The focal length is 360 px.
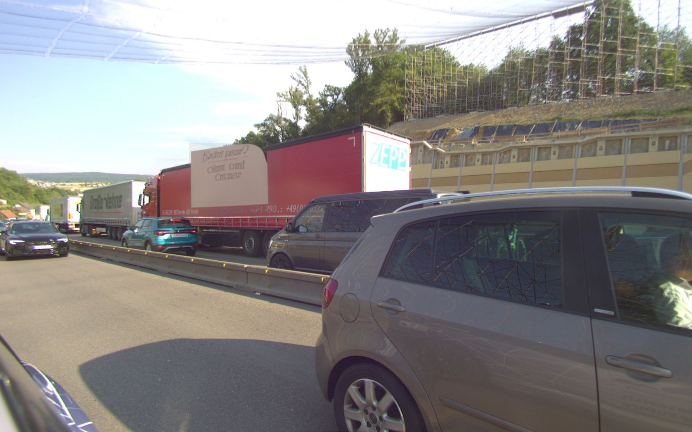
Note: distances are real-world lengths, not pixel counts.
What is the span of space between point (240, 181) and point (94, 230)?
23693mm

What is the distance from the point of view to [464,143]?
57.3 metres

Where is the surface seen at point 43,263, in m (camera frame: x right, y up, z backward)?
(-10.48, -1.67, -12.68)

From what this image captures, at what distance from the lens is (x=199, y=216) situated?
1603 cm

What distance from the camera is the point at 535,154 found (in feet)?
160

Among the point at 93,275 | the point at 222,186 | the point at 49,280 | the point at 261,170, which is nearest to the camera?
the point at 49,280

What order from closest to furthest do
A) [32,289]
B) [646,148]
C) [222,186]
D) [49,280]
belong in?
[32,289] → [49,280] → [222,186] → [646,148]

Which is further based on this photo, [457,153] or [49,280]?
[457,153]

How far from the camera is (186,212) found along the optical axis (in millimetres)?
16888

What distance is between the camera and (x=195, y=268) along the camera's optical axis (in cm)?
885

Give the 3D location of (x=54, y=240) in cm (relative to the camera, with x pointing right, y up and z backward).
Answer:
(-1176, -104, -1479)

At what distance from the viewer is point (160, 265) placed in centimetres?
1023

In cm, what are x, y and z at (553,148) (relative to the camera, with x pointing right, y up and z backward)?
(2798, 844, -4739)

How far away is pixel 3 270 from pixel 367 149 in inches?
459

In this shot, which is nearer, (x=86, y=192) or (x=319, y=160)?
(x=319, y=160)

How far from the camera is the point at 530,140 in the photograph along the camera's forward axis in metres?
50.7

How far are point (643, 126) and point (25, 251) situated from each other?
58.0 meters

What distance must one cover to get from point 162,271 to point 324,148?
226 inches

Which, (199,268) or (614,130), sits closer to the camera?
(199,268)

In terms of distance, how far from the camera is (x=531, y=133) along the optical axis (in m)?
57.8

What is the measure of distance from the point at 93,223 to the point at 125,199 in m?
9.00

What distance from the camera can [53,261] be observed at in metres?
13.2

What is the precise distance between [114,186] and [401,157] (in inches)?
906
